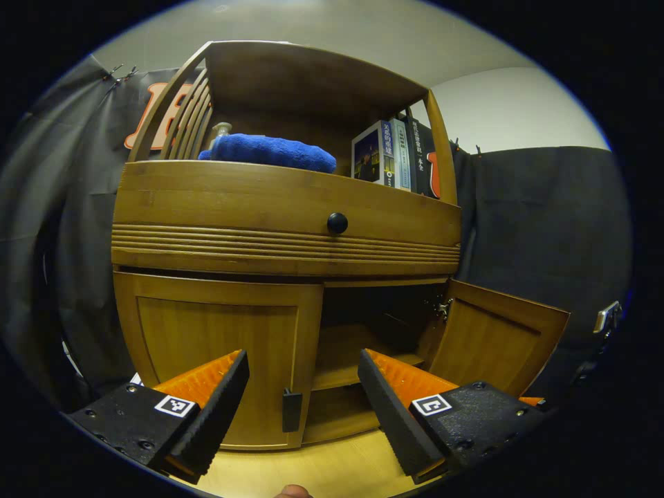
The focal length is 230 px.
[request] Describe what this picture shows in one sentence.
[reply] A gripper with two black and orange fingers faces a wooden cabinet that has a blue towel and some books on its upper shelf, a drawer with a black knob, and one lower door open.
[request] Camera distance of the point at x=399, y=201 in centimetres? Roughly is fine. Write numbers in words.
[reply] Thirty centimetres.
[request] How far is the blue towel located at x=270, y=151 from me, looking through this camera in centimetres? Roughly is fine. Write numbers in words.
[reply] Twenty-five centimetres.
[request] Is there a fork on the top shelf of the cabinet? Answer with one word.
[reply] No
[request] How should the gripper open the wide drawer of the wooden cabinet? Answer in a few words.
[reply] Grip the round knob and pull.
